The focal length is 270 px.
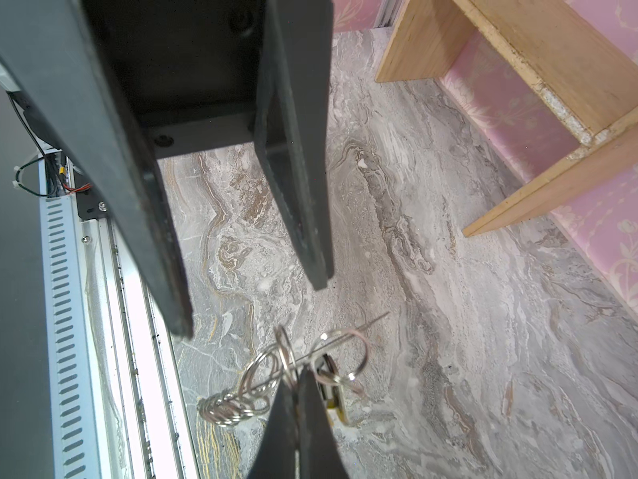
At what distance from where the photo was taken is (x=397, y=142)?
0.571 meters

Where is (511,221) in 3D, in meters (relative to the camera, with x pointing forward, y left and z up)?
(0.513, -0.341, 0.031)

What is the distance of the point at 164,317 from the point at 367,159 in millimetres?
514

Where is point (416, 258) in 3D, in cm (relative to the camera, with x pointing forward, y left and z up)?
(46.5, -15.9, -2.8)

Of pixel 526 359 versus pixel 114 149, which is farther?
pixel 526 359

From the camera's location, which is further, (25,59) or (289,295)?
(289,295)

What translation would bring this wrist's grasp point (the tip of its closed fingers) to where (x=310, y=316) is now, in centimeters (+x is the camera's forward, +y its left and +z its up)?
(29.0, 0.4, -5.4)

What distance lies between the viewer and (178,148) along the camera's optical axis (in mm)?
113

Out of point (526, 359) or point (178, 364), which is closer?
point (178, 364)

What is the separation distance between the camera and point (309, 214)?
0.080 m

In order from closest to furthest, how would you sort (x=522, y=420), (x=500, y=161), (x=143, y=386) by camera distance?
1. (x=143, y=386)
2. (x=522, y=420)
3. (x=500, y=161)

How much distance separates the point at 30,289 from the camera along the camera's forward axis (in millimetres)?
315

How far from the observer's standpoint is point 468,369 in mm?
408

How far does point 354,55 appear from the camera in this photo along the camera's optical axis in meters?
0.668

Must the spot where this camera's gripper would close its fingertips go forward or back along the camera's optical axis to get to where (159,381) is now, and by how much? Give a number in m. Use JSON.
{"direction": "forward", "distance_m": 0.219}

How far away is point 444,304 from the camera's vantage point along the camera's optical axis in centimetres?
44.1

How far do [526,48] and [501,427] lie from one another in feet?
1.552

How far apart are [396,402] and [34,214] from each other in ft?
1.839

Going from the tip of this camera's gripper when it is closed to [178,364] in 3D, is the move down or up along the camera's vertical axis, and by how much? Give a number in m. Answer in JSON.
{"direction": "down", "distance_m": 0.097}

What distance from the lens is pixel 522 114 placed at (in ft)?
1.933

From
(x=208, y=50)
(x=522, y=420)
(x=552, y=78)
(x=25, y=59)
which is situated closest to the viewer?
(x=25, y=59)

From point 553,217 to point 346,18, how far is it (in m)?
0.680

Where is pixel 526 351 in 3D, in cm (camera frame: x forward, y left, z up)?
(43.9, -31.0, -15.9)

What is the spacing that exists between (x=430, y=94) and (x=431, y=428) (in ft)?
2.101

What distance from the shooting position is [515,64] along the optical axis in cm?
36.9

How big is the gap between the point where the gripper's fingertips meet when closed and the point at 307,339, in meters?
0.288

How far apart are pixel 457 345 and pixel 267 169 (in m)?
0.414
